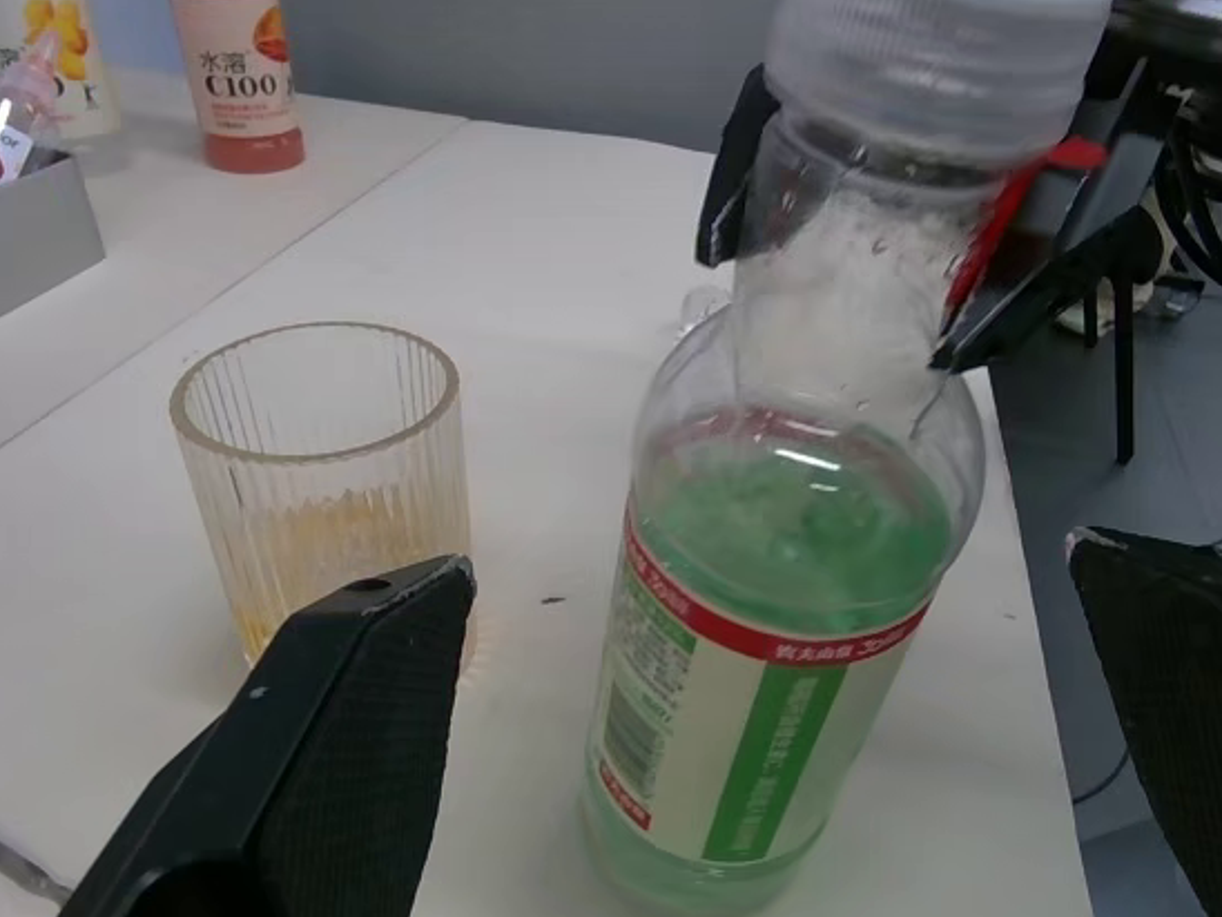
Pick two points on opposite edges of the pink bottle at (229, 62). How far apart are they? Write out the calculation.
Real size ≈ 5.9 cm
Edge pixels: (187, 69), (286, 53)
Apparent size = √((286 − 187)² + (69 − 53)²) = 100 px
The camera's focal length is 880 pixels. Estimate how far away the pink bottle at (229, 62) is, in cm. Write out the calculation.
Depth = focal length × real size / apparent size = 880 × 5.9 / 100 = 51.9 cm
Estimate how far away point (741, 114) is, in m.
0.160
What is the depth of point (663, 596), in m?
0.162
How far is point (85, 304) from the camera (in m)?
0.418
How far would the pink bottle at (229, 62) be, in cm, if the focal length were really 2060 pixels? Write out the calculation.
Depth = focal length × real size / apparent size = 2060 × 5.9 / 100 = 121.5 cm
